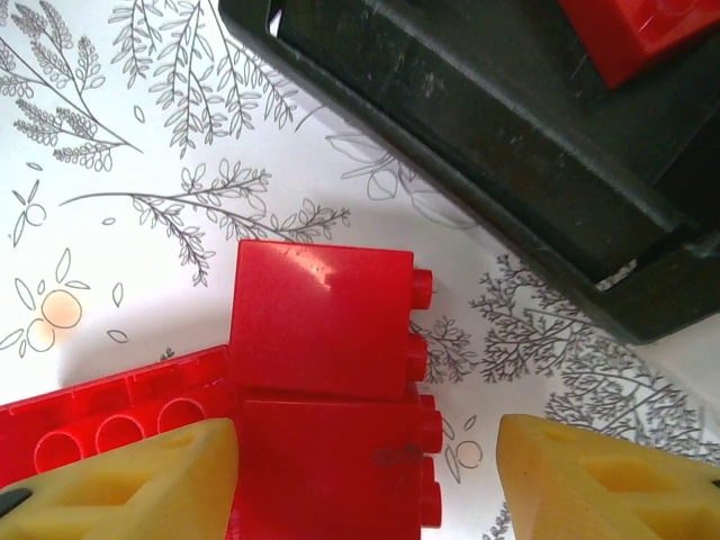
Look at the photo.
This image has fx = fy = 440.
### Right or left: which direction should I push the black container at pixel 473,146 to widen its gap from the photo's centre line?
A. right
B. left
A

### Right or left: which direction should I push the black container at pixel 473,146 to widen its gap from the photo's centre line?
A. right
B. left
A

